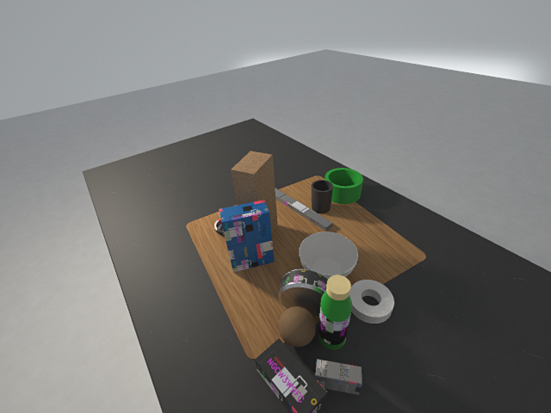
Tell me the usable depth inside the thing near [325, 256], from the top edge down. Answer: 5 centimetres
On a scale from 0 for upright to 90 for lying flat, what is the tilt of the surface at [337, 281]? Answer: 90 degrees
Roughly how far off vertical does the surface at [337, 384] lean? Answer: 1 degree
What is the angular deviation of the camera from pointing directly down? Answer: 52 degrees
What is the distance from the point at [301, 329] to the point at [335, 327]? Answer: 5 centimetres
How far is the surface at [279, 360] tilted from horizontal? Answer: 0 degrees
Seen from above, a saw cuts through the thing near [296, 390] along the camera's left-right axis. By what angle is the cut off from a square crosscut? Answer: 38 degrees
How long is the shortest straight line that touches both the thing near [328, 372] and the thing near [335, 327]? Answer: 3 centimetres
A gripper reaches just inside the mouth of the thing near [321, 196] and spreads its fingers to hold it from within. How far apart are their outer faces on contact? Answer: 4 centimetres
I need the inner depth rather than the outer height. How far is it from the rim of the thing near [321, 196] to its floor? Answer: 6 centimetres
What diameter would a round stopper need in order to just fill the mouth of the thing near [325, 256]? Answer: 10 centimetres
